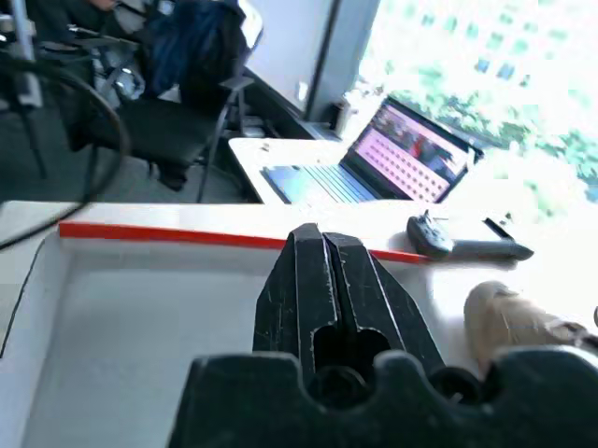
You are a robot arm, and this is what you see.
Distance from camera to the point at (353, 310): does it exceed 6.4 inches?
no
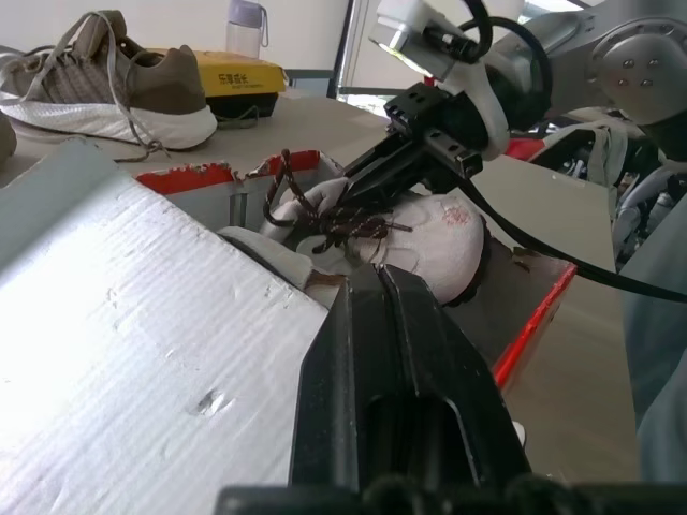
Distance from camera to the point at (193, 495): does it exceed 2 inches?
yes
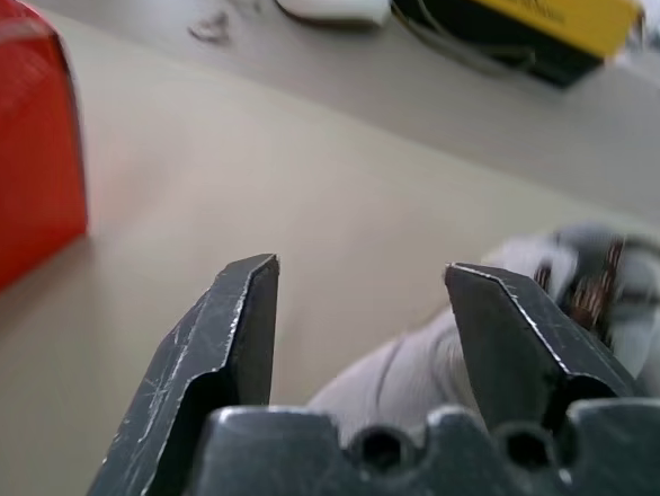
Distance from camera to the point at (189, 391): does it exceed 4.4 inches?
no
